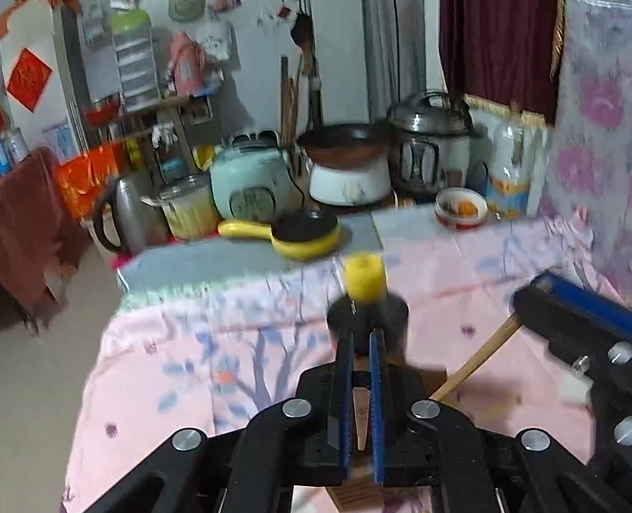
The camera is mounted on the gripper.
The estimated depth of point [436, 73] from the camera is one hundred six centimetres.
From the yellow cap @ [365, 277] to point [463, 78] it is ninety-two centimetres.
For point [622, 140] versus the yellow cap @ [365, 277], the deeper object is point [622, 140].
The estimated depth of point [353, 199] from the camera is eighty-eight centimetres.
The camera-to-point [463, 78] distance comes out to ninety centimetres.
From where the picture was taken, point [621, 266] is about fifty centimetres away.
